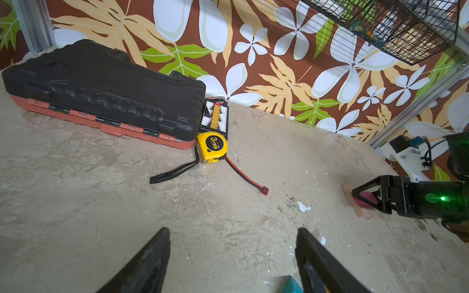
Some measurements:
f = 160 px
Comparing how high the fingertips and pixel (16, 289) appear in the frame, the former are higher.
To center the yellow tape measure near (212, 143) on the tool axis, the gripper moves 3.6cm to the left and 5.3cm down.
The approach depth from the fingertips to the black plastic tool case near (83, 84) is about 20.3cm.
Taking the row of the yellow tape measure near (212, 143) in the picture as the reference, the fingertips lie below it.
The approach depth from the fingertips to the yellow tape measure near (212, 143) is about 22.1cm.
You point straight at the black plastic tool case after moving 22.4cm to the left and 5.2cm up.
